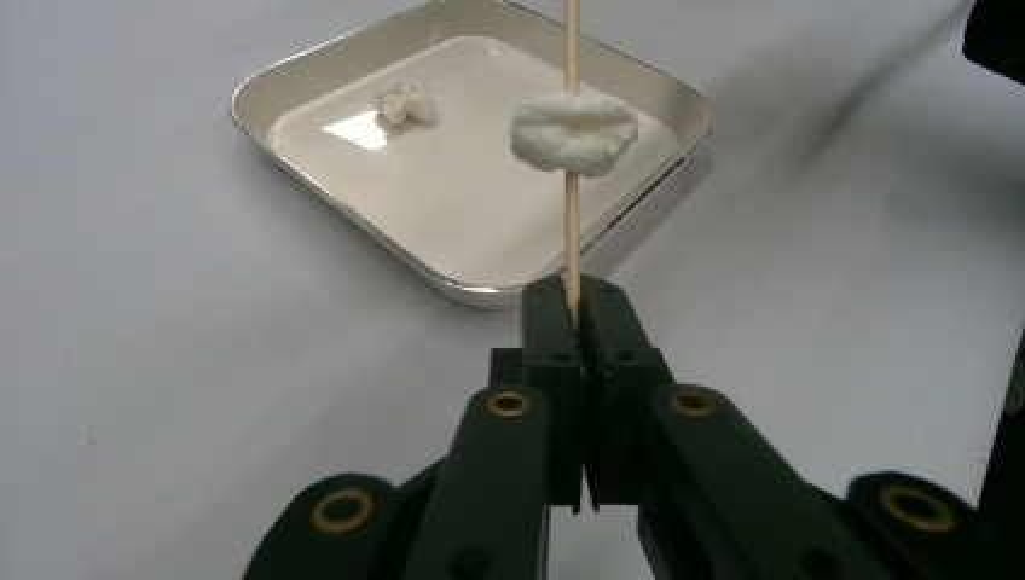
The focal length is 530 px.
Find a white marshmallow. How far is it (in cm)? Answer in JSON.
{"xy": [571, 131], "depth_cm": 9.9}
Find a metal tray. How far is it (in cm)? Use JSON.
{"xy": [431, 187], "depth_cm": 19.8}
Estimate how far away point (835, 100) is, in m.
0.266
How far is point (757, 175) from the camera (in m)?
0.222
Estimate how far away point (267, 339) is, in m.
0.154
